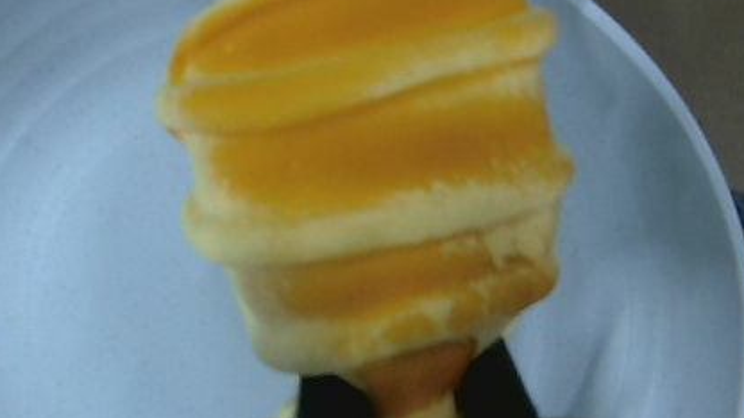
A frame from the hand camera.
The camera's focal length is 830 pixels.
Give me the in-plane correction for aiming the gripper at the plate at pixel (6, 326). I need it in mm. Move 88 millimetres left and 1 millimetre up to align with the plate.
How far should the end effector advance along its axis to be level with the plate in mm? I'd say 28 millimetres.
